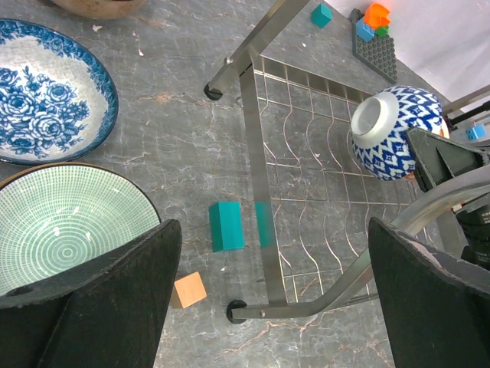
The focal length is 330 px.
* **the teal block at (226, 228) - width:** 3.2cm
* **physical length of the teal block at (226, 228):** 5.0cm
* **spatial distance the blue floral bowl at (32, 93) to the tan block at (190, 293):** 22.1cm
